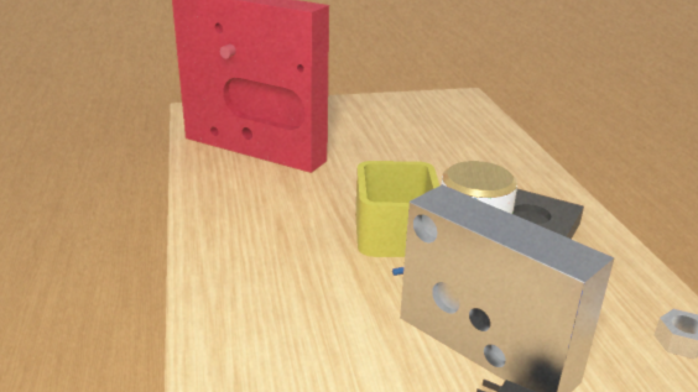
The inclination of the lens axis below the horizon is 29°.
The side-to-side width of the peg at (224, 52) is 1.5 cm.
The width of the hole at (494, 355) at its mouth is 2.1 cm.
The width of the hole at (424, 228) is 2.5 cm.
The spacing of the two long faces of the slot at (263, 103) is 5.4 cm.
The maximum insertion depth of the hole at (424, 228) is 1.2 cm.
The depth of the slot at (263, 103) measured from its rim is 1.3 cm.
